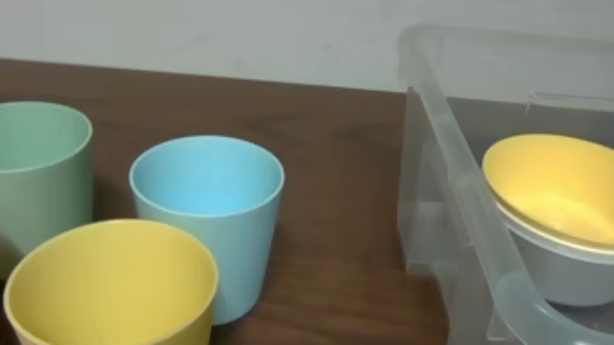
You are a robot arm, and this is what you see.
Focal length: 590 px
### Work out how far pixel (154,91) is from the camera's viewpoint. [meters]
The distance between the lens and pixel (154,91) is 0.581 m.

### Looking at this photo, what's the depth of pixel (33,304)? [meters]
Pixel (33,304) sits 0.243 m from the camera.

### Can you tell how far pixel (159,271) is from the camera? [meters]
The estimated depth of pixel (159,271) from the camera is 0.270 m.

